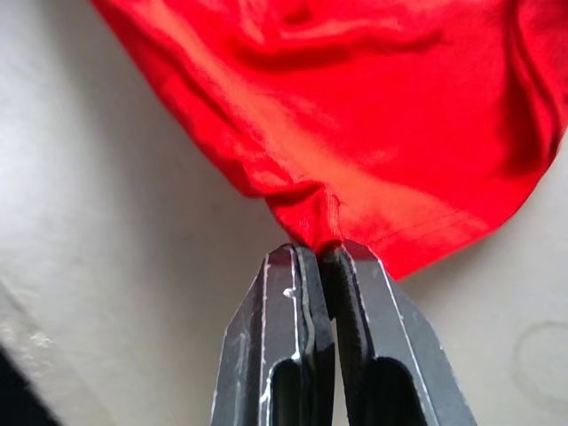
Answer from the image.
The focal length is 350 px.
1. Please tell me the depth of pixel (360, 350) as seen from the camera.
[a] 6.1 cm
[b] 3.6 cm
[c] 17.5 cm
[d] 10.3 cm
a
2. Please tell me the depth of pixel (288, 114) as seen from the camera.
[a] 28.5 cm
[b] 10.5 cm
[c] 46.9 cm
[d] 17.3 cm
d
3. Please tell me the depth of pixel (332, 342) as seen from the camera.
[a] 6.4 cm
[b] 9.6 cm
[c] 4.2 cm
a
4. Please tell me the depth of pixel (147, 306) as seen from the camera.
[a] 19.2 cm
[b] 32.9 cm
a
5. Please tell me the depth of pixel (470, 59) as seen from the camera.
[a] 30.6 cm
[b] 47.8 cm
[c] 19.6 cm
c
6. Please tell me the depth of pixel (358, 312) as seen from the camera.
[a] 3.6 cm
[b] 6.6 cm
b
